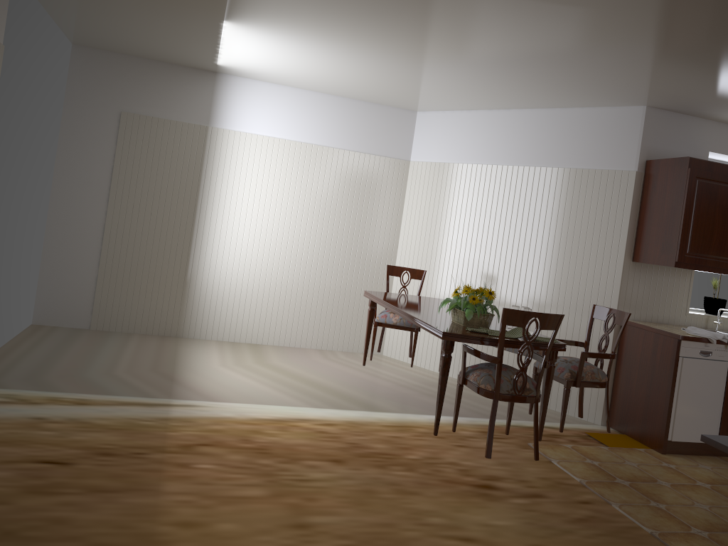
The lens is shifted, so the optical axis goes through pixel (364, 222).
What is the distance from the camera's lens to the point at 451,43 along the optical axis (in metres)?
3.92

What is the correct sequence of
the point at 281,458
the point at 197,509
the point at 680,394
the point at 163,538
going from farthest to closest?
1. the point at 680,394
2. the point at 281,458
3. the point at 197,509
4. the point at 163,538

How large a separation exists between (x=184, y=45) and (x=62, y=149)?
151 cm

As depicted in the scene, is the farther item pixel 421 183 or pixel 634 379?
pixel 421 183

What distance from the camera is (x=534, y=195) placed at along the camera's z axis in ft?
17.5

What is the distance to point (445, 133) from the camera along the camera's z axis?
602cm

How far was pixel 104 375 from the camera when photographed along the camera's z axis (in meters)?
4.26

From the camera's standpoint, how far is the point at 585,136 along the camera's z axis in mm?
5079

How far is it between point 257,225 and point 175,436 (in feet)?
9.18

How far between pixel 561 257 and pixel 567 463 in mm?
1807

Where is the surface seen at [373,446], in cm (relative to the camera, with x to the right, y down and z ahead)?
(6, 128, 361)

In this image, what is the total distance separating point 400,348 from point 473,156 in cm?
197

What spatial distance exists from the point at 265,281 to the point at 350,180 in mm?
1263

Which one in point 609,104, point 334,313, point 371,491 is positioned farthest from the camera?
point 334,313

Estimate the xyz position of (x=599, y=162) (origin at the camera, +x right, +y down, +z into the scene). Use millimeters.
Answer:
(1868, -478, 4980)

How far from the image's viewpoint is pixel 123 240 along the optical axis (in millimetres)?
5594

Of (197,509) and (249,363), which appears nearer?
(197,509)

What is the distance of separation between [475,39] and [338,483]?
8.54 feet

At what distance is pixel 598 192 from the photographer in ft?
16.2

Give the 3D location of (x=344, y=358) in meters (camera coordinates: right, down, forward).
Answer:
(-0.18, 1.26, 5.84)

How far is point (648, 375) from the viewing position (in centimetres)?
444

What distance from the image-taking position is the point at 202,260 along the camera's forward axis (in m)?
5.78

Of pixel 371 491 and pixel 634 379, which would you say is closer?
pixel 371 491
